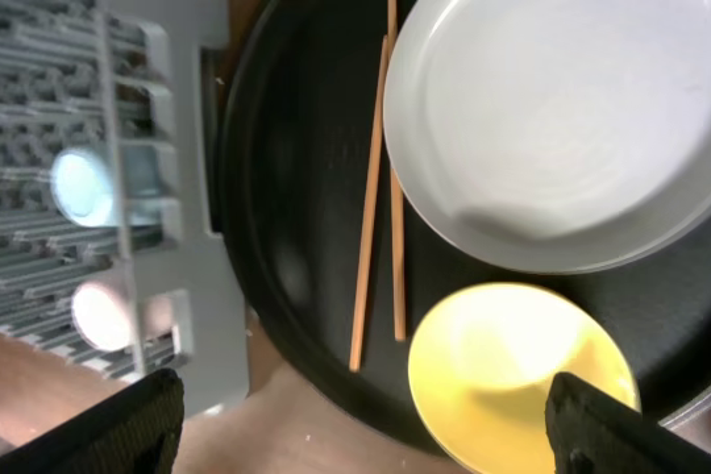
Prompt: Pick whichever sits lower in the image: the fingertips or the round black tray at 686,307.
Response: The fingertips.

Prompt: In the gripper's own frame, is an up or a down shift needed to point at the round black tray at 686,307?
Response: Down.

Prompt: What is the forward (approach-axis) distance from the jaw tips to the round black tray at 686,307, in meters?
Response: Around 0.120 m.

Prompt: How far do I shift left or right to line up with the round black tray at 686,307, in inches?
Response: 6.8 in right.

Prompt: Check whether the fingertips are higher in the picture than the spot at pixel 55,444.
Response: Yes.

